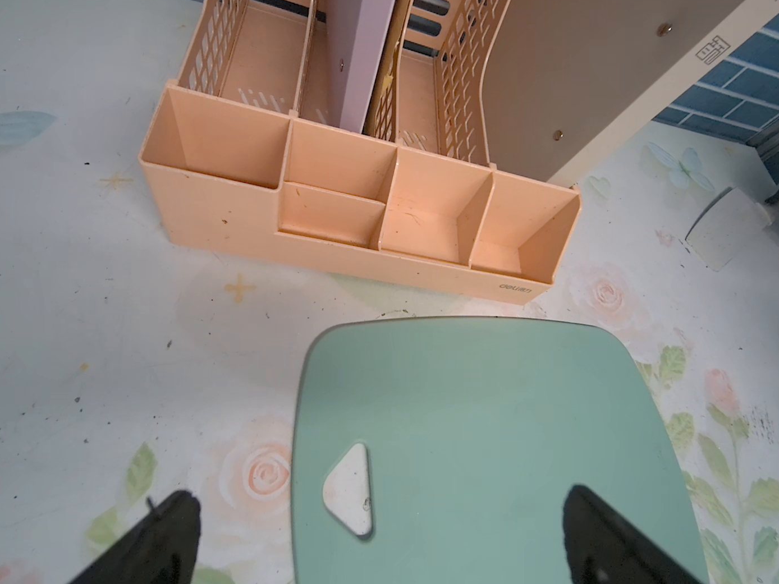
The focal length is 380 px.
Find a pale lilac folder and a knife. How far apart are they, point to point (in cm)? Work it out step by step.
Pale lilac folder: pixel (365, 36), depth ≈ 23.1 cm
Knife: pixel (725, 231), depth ≈ 51.7 cm
Offset across the image ≈ 48.8 cm
Depth offset = 51.7 - 23.1 = 28.6 cm
Distance = √(offset across the image² + depth offset²) = √(48.8² + 28.6²) = 56.6 cm
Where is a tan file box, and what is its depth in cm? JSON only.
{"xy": [610, 36], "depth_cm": 27.6}
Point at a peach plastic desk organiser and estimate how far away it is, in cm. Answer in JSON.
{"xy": [359, 210], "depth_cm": 29.8}
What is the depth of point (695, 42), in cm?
22.6
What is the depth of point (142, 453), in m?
0.25
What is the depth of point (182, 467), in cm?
25.0
